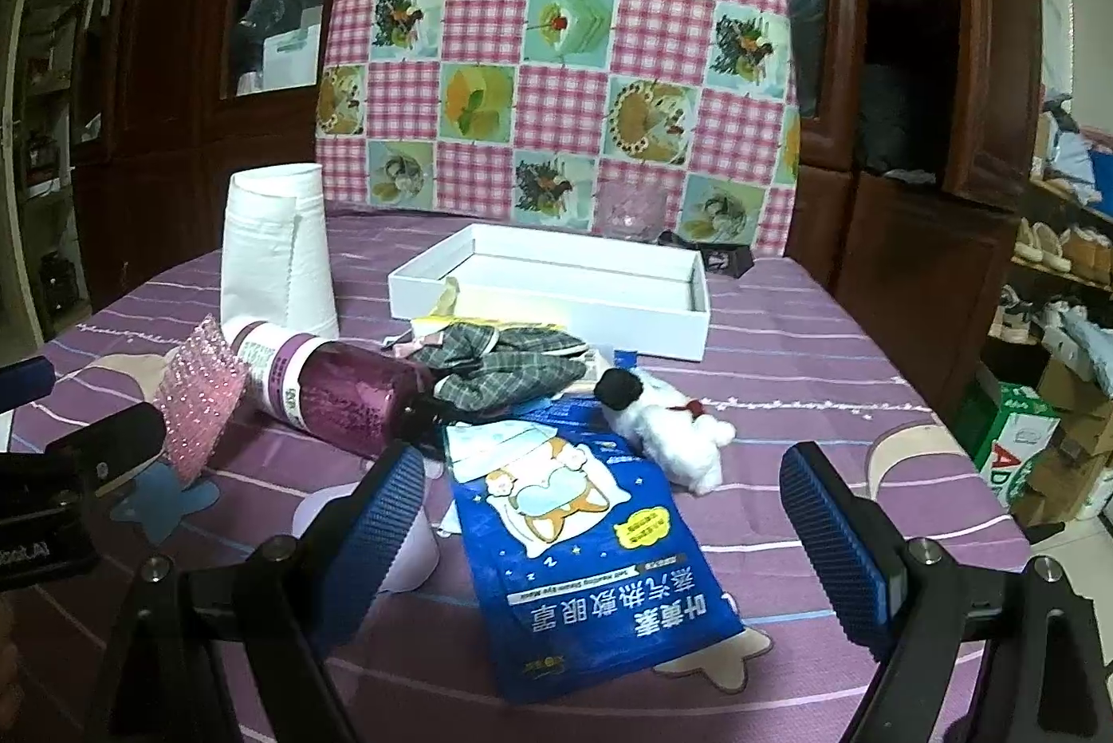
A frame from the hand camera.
In a mirrored, selfie-style preview of this shot, which way from the glittery pink sponge is the white plush toy: right or left?
left
Sweeping the blue packet located at (595, 583) closer to the glittery pink sponge: fingers go on which side of the blue packet located at (595, 583), right or left, in the camera view?
right
